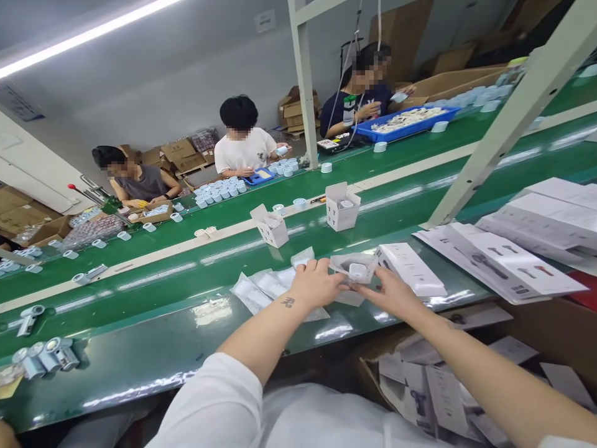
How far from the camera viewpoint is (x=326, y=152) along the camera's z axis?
1377 mm

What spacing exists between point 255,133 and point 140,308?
4.645 ft

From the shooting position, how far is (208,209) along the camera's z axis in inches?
43.19

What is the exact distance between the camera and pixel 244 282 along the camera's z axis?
64.8 cm

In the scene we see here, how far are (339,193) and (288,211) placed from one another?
0.278m

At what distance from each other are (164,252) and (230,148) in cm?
99.4

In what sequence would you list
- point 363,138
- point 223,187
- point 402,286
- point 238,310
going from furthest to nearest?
point 363,138
point 223,187
point 238,310
point 402,286

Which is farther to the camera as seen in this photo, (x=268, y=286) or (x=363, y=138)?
(x=363, y=138)

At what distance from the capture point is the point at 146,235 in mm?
1048

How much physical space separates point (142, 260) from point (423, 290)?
1077 mm

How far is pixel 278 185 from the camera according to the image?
1.384 m

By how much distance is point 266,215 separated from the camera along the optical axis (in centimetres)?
72.2

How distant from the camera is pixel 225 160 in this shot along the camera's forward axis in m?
1.335

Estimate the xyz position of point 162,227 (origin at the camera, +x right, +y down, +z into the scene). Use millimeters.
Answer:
(-830, 26, 1036)

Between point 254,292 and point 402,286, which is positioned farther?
point 254,292

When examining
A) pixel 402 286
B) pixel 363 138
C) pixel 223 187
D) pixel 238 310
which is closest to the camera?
pixel 402 286

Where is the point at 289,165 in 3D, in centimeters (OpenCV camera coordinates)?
(-5.9, -47.8, 126.8)

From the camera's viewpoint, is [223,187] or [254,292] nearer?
[254,292]

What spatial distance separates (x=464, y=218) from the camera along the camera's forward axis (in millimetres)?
898

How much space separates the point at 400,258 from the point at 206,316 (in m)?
0.645

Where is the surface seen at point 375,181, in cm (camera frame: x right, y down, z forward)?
(33.6, -26.4, 110.4)

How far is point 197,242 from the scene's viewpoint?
863mm

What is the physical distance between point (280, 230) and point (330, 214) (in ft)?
0.668
